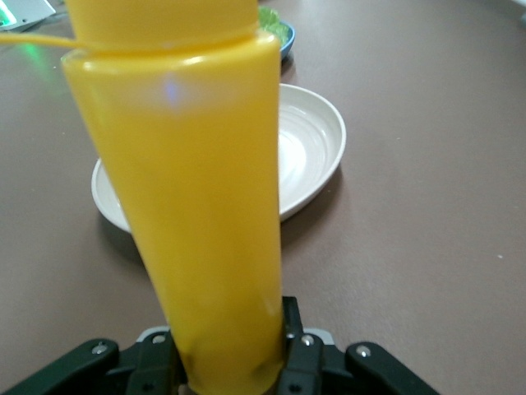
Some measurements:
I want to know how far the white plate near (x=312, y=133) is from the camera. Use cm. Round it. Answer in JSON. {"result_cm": 27}
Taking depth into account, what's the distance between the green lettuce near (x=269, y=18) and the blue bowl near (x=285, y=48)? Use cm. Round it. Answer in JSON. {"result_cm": 8}
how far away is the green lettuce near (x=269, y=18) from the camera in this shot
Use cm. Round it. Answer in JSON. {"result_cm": 42}
